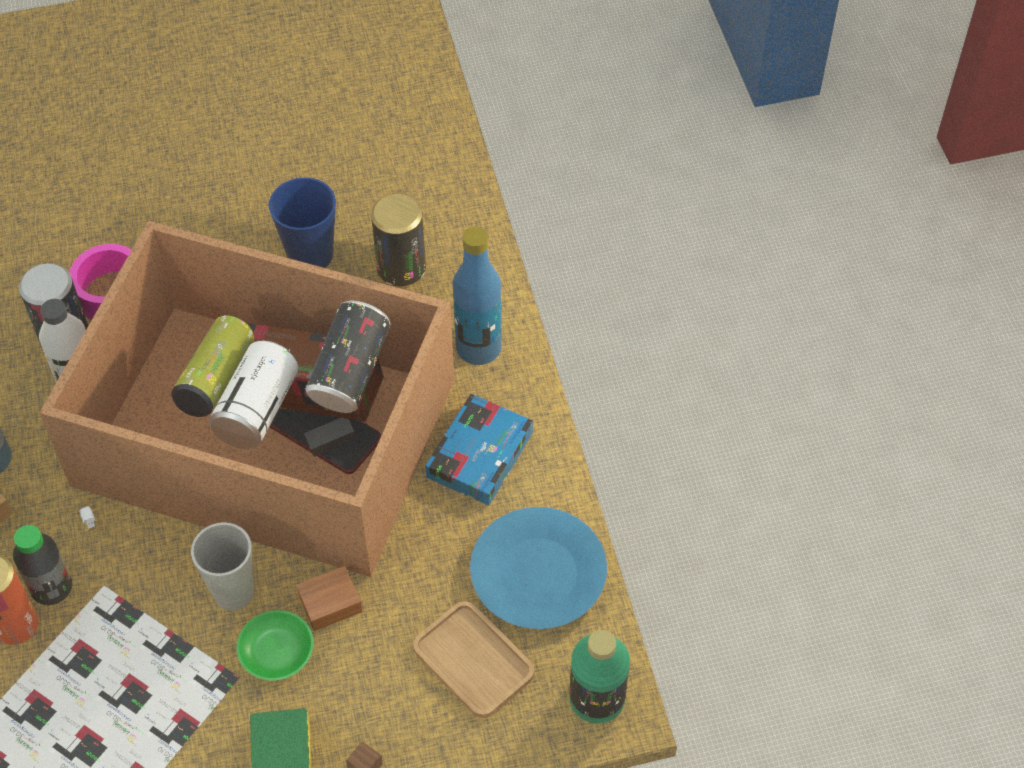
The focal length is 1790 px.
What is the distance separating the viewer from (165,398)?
2284 millimetres

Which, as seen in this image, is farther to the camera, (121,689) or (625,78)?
(625,78)

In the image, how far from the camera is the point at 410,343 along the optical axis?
7.360ft

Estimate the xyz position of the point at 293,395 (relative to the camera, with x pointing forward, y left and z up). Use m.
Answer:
(2.219, 0.271, -0.014)

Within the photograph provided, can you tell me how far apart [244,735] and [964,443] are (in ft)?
5.84

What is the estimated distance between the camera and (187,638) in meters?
2.10

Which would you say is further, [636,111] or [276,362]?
[636,111]

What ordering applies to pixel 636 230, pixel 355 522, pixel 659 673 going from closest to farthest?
1. pixel 355 522
2. pixel 659 673
3. pixel 636 230

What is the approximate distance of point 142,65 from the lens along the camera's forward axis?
2.61m

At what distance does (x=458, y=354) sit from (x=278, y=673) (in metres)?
0.49

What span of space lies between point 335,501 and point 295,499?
5.6 cm

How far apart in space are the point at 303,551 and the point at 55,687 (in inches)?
12.82

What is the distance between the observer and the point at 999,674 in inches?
122.02

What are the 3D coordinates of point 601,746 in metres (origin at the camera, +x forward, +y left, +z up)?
(2.026, -0.102, -0.411)

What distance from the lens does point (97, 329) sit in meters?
2.14

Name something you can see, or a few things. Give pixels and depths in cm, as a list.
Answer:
- bottle (477, 302): 219.9 cm
- cup (222, 557): 211.0 cm

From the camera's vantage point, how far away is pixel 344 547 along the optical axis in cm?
210.2

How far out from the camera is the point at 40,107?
256.3 cm
